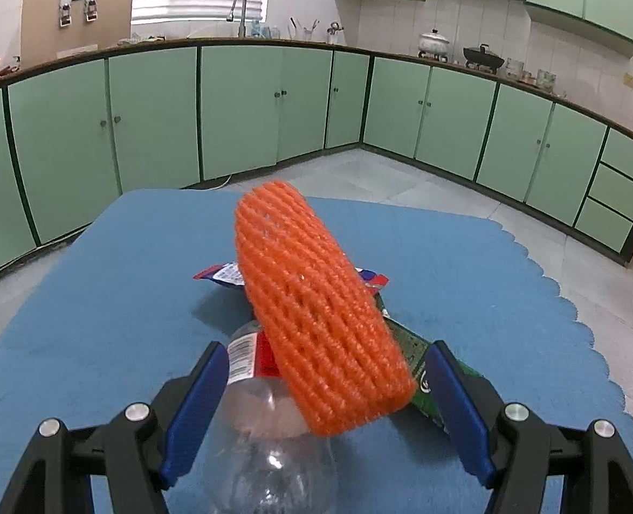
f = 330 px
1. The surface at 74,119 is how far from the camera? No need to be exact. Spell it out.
ninety-four centimetres
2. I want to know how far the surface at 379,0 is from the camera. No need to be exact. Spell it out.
two hundred twenty-four centimetres
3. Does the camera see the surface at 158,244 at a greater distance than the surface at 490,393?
yes
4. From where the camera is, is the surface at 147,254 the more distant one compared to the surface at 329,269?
yes
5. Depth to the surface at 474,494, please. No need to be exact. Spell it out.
fourteen centimetres
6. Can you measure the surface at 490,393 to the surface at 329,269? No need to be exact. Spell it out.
eight centimetres
